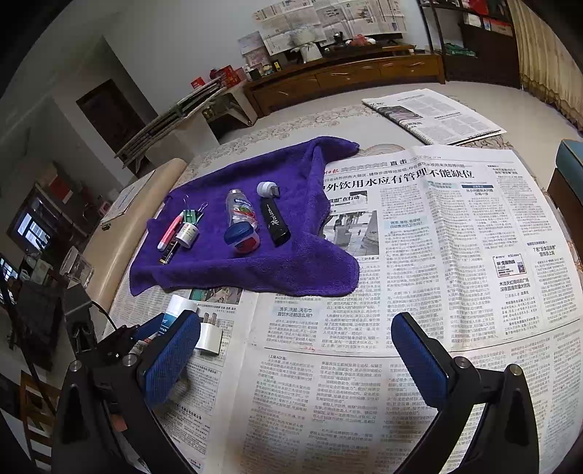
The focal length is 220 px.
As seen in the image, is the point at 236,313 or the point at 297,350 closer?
the point at 297,350

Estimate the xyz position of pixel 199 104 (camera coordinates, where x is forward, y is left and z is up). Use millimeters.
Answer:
(1197, 658, 983)

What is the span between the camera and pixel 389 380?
14.4 centimetres

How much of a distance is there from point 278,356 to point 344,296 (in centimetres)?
8.3

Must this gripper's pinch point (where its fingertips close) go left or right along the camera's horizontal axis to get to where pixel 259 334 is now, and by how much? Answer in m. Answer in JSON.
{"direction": "left", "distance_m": 0.037}

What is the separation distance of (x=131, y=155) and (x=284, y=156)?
5.582 feet

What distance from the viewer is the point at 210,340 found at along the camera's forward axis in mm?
204

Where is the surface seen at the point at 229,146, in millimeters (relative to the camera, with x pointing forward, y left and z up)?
(557, 183, 283)

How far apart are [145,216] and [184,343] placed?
539 mm

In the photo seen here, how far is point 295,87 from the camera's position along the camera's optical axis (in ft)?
5.386

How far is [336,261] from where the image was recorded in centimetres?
20.5

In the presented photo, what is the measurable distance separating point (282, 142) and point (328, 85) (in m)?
1.704

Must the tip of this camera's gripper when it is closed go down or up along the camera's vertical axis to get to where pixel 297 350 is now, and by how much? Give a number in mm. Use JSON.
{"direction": "down", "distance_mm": 55}

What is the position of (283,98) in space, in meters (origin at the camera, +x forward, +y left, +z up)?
(1.752, 0.118, 1.395)

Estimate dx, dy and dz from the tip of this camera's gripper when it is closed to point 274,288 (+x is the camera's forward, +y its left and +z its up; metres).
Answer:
(0.098, 0.023, -0.004)

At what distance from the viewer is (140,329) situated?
22.8 centimetres

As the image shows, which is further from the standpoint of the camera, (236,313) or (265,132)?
(265,132)

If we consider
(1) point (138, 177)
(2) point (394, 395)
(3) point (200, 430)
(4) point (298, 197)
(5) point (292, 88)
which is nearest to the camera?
(2) point (394, 395)

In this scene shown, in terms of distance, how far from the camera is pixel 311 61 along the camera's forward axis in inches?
56.01

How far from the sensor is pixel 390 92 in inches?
53.53

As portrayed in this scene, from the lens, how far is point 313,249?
0.664 feet

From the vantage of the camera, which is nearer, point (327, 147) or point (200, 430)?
point (200, 430)

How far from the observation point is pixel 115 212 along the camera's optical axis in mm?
582

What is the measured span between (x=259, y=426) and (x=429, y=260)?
219 mm

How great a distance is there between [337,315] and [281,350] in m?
0.061

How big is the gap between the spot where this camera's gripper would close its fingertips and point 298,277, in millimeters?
81

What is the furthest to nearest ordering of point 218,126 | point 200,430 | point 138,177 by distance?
point 138,177
point 218,126
point 200,430
